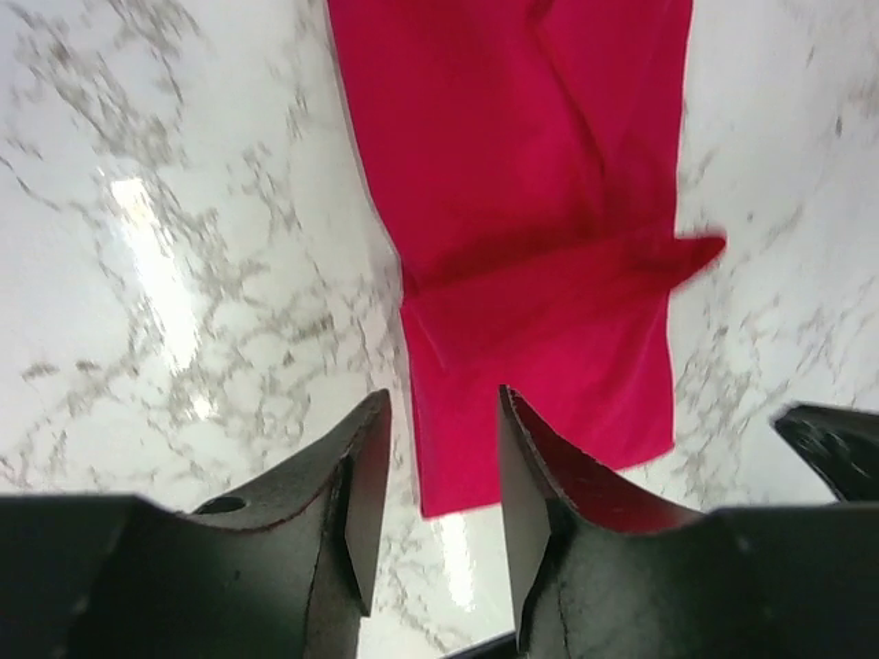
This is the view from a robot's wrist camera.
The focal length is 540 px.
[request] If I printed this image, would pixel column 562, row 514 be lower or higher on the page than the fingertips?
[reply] lower
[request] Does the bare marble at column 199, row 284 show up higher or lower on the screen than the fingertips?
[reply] higher
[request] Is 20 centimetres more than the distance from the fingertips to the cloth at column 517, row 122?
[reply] yep
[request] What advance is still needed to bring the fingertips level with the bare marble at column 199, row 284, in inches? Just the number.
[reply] 3.9
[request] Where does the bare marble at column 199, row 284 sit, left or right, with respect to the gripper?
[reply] left
